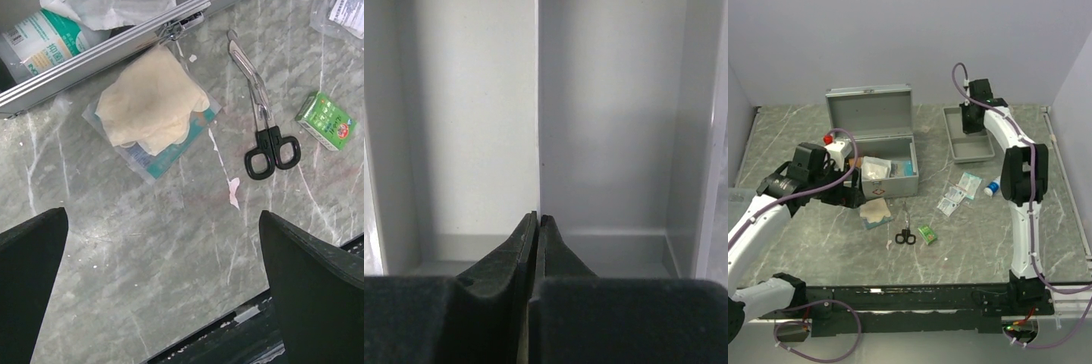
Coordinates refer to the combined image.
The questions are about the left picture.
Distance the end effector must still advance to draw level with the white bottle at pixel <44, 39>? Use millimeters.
Roughly 131 mm ahead of the tips.
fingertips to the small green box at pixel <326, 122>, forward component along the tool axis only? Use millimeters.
Around 174 mm forward.
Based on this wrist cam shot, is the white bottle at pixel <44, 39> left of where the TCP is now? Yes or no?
yes
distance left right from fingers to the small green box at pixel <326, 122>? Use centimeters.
About 15.4 cm right.
